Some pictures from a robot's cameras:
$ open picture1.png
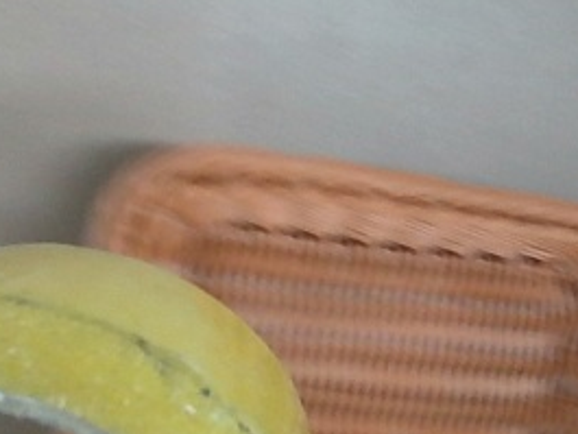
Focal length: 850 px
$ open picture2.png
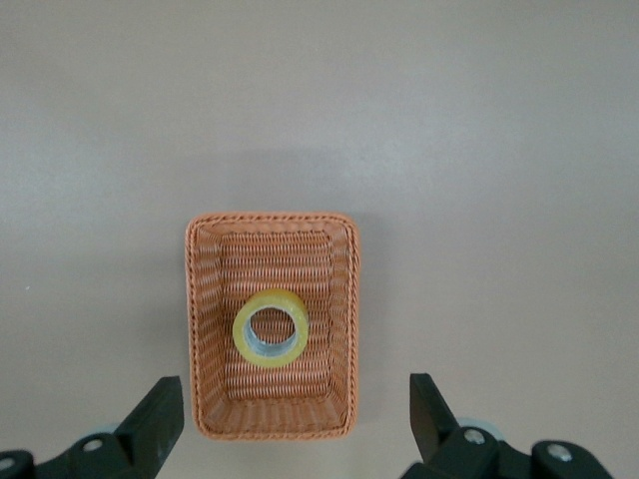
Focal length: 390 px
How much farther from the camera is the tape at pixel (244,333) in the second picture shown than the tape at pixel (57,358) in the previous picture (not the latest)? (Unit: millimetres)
452 millimetres
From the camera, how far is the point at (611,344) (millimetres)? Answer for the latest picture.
around 622 millimetres
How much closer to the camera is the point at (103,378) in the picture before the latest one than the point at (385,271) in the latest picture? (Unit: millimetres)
488 millimetres
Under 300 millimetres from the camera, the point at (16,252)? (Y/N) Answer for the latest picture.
N
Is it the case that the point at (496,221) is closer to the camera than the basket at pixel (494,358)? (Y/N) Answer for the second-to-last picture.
Y
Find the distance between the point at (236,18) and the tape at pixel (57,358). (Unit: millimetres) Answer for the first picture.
around 221 millimetres
